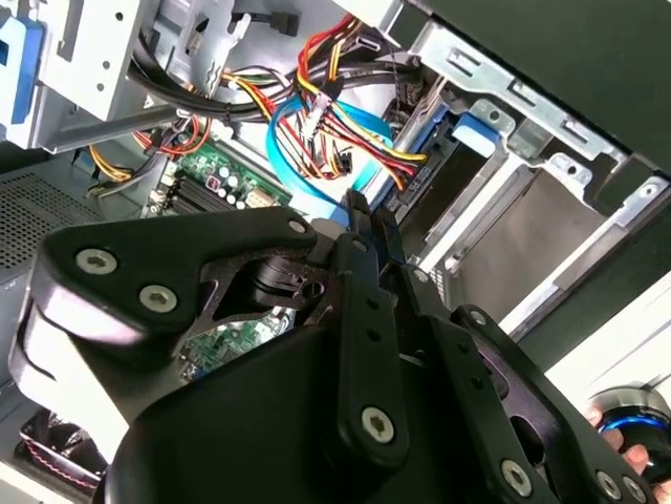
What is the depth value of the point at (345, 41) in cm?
The point at (345, 41) is at a depth of 19.4 centimetres.
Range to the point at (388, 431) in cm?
The distance from the camera to the point at (388, 431) is 6.4 centimetres.
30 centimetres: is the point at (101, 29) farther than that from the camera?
No
